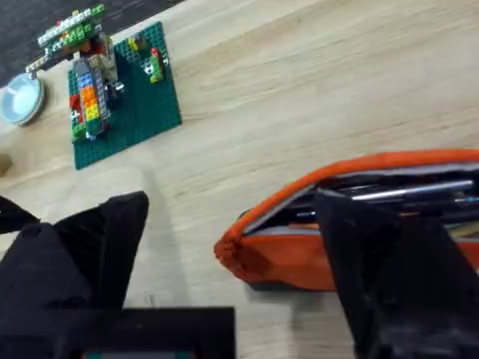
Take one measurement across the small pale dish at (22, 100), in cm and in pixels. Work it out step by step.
Physical size ≈ 8.5 cm
Edges: (3, 118), (42, 79)
Size in pixels = √((42 - 3)² + (118 - 79)²) = 55 px
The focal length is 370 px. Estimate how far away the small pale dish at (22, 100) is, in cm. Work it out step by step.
Distance from the camera = focal length · physical size / size in pixels = 370 · 8.5 / 55 = 57.2 cm
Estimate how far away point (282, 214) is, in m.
0.266
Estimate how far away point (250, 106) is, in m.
0.402
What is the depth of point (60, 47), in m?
0.400
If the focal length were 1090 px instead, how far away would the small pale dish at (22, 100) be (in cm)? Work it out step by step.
Distance from the camera = focal length · physical size / size in pixels = 1090 · 8.5 / 55 = 168.5 cm
